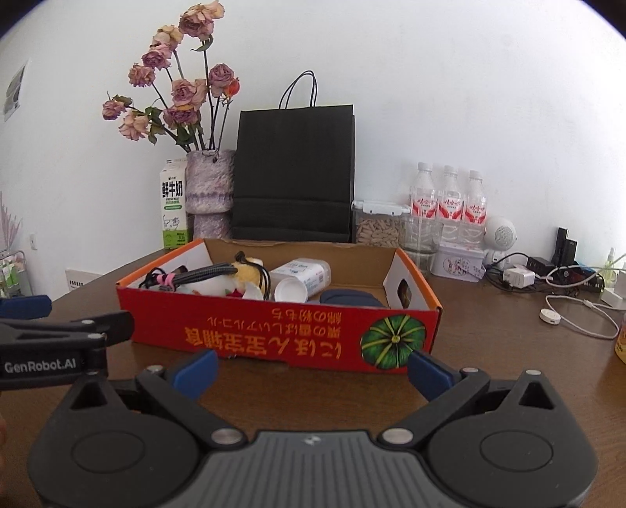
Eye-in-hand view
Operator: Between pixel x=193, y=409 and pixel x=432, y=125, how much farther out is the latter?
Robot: Along the optical axis, pixel x=432, y=125 lies beyond pixel x=193, y=409 by 49.9 centimeters.
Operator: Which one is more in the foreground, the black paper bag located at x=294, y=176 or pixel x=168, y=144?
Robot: In this photo, of the black paper bag located at x=294, y=176 and pixel x=168, y=144, the one closer to the camera is the black paper bag located at x=294, y=176.
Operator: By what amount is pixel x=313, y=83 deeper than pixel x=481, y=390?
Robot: With pixel x=481, y=390 set to zero depth, pixel x=313, y=83 sits at 50.3 centimeters.
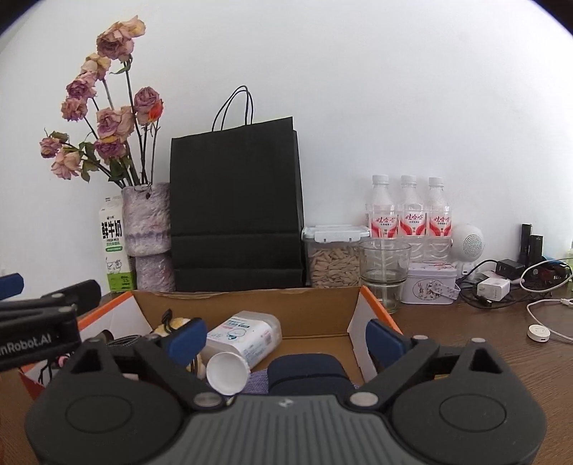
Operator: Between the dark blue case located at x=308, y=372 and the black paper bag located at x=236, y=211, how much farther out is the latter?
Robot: Along the optical axis, the black paper bag located at x=236, y=211 lies beyond the dark blue case located at x=308, y=372 by 25.2 centimeters.
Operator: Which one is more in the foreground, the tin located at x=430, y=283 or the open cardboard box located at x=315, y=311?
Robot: In this photo, of the tin located at x=430, y=283 and the open cardboard box located at x=315, y=311, the one closer to the camera is the open cardboard box.
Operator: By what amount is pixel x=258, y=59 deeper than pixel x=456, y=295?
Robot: With pixel x=456, y=295 set to zero depth, pixel x=258, y=59 sits at 9.2 centimeters.
